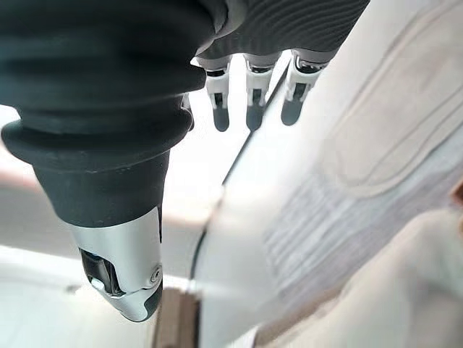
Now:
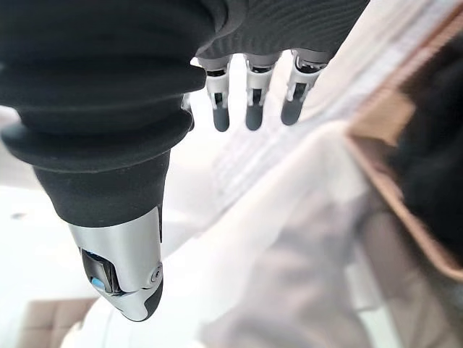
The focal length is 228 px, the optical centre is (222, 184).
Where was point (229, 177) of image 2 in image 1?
[285, 254]
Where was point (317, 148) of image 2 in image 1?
[424, 245]
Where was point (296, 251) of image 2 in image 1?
out of view
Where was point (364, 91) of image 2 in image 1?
[445, 167]
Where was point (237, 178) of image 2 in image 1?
[296, 256]
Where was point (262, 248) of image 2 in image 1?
out of view
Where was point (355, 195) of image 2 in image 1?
out of view
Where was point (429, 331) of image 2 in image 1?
out of view
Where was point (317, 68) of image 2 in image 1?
on the gripper
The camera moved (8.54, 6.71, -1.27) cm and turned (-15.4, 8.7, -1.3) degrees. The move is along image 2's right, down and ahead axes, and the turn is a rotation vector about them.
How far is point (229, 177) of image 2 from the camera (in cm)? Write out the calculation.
Match in image 1: (285, 254)
Lens distortion: small
Without the rotation = (285, 254) rotated by (15.4, -8.7, 1.3) degrees = (246, 190)
Parallax in x = 246 - 229 = 17 px
Pixels from centre = 246 - 222 = 24 px
Depth = (focal length · move right - pixels from centre · move ahead) / parallax = (228 · 8.54 - 24 · (-1.27)) / 17 = (1947.12 - (-30.48)) / 17 = 1977.6 / 17 = 116.3 cm
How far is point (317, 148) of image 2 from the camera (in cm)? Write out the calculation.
Match in image 1: (424, 245)
Lens distortion: small
Without the rotation = (424, 245) rotated by (15.4, -8.7, 1.3) degrees = (363, 183)
Parallax in x = 363 - 317 = 46 px
Pixels from centre = 363 - 222 = 141 px
Depth = (focal length · move right - pixels from centre · move ahead) / parallax = (228 · 8.54 - 141 · (-1.27)) / 46 = (1947.12 - (-179.07)) / 46 = 2126.19 / 46 = 46.2 cm
